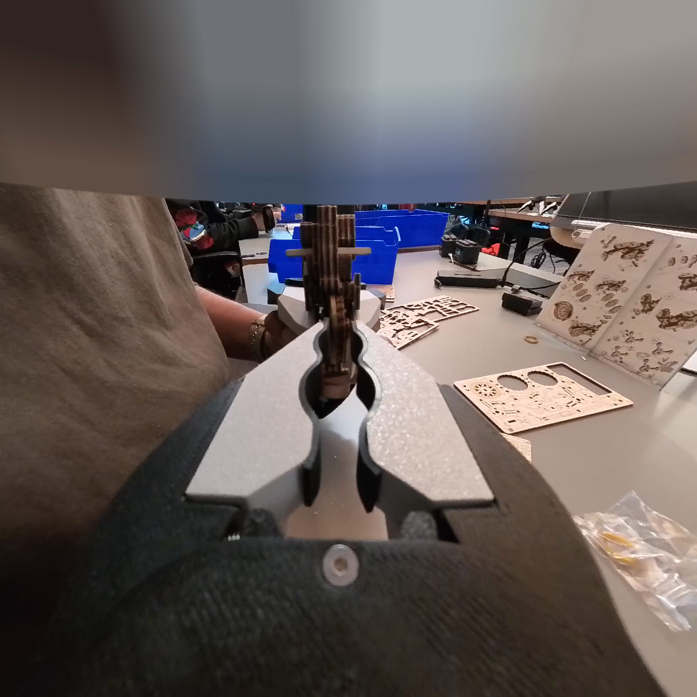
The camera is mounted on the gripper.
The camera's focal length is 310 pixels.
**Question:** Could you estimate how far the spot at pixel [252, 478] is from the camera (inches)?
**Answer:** 2.6

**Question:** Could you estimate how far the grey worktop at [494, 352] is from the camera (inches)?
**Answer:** 17.6

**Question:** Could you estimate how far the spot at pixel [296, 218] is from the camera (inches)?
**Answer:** 61.3

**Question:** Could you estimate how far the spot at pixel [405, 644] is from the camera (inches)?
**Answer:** 1.7

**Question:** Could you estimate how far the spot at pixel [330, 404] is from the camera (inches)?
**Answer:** 10.9

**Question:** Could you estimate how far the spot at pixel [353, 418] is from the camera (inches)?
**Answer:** 12.8

